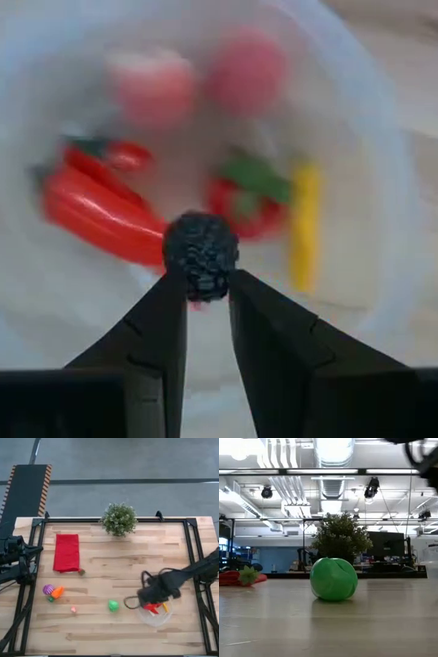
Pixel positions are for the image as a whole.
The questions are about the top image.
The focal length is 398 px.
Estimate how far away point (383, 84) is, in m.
0.161
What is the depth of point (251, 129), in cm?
16.8
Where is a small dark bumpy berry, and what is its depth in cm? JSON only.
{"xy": [202, 253], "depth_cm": 11.3}
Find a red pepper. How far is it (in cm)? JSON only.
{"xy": [98, 213], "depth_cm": 15.4}
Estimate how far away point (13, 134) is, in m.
0.170
